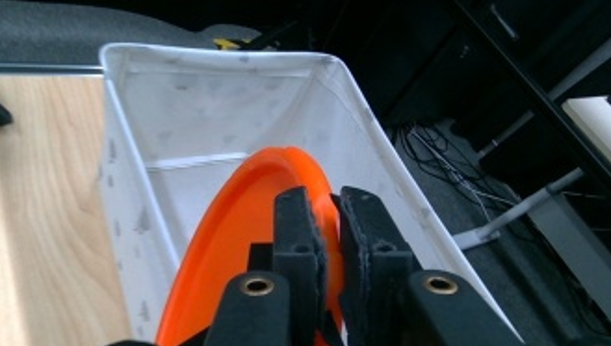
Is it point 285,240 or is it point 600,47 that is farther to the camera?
point 600,47

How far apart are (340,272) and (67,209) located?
0.443m

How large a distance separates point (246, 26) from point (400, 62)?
0.744 metres

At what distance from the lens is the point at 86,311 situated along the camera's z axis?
1.272 ft

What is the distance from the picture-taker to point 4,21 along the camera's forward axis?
4.629 feet

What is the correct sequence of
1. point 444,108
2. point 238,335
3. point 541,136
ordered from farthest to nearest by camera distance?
point 444,108 → point 541,136 → point 238,335

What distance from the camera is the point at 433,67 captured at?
5.441ft

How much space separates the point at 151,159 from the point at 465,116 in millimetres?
1979

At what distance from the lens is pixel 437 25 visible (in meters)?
1.524

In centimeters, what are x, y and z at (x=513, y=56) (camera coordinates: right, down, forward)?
(54.2, -30.2, 108.4)

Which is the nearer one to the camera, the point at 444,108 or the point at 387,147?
the point at 387,147

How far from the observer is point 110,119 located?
13.21 inches

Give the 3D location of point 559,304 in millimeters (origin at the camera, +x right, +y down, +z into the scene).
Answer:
(1073, 554, 1708)

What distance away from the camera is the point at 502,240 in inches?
70.73

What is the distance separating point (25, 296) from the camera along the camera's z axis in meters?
0.372

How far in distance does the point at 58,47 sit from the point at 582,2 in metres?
1.875

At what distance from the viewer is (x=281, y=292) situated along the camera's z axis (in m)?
0.070

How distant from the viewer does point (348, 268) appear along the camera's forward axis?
8.8cm

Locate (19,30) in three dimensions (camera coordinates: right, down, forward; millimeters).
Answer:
(-1019, -507, 1415)

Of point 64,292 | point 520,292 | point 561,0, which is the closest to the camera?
point 64,292

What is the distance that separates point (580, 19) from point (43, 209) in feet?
5.800

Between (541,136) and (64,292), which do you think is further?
(541,136)

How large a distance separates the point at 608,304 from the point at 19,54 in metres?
2.248
